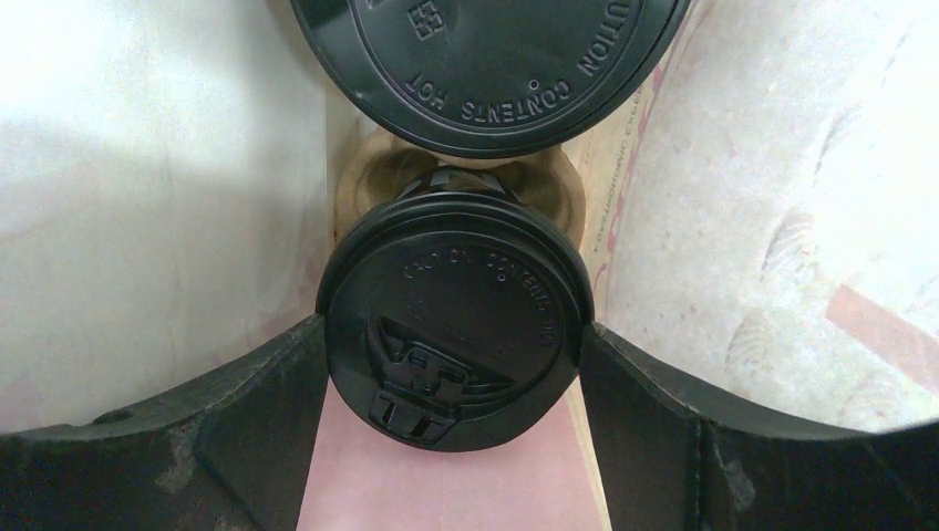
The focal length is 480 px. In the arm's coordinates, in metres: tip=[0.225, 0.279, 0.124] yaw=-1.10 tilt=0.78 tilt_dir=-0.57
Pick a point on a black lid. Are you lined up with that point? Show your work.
Black lid: pixel (454, 303)
Spot straight below the gripper: (453, 329)
Offset right in the picture ~ -0.003 m
Offset up in the picture ~ 0.013 m
Picture right, in the arm's axes = (cos(yaw), sin(yaw)) = (cos(-1.10), sin(-1.10)) = (0.454, -0.891)
Picture up, in the arm's axes = (-sin(yaw), cos(yaw)) = (0.891, 0.454)
Move = offset right * picture right + offset up * picture up = -0.003 * (0.454, -0.891) + 0.013 * (0.891, 0.454) = (0.010, 0.009) m
New position = tip + move = (0.225, 0.279) + (0.010, 0.009) = (0.235, 0.288) m
Length of the move = sqrt(0.010**2 + 0.009**2) = 0.013 m
Lined up (within 0.02 m)? 0.013 < 0.02, so yes
